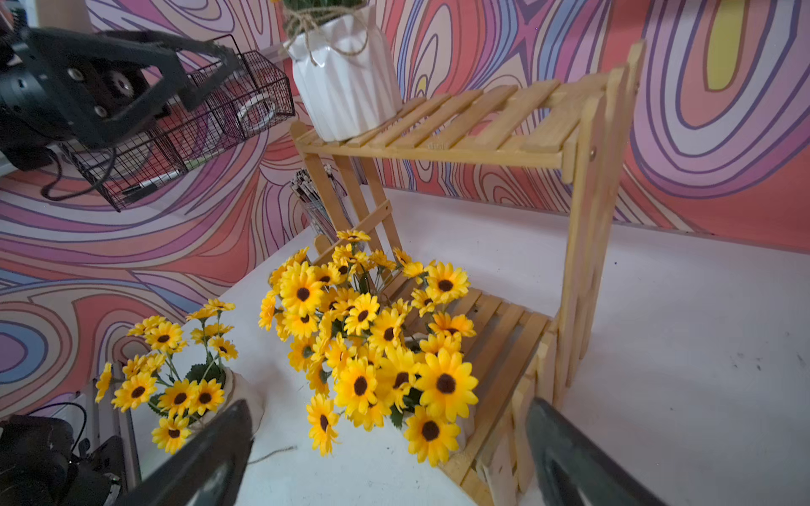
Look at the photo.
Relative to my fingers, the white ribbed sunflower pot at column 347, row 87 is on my left.
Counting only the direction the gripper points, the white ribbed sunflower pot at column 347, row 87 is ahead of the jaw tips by 8.2 inches.
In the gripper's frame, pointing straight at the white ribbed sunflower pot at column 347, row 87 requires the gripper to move up.
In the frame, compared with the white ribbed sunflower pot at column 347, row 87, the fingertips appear lower.
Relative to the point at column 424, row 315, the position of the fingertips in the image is lower.
